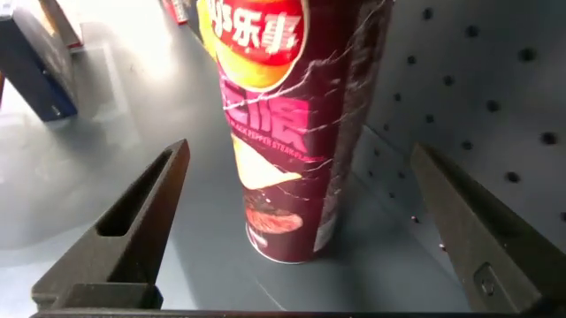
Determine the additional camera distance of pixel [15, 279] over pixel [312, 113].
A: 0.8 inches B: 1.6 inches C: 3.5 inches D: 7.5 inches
C
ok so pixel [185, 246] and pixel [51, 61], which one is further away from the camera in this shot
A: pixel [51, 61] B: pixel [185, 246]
A
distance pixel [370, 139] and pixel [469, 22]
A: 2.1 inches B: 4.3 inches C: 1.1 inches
B
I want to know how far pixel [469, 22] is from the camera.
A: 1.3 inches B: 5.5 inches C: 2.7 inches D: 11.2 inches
B
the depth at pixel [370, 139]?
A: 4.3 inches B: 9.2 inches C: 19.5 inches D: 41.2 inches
B
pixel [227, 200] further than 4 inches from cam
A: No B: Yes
B
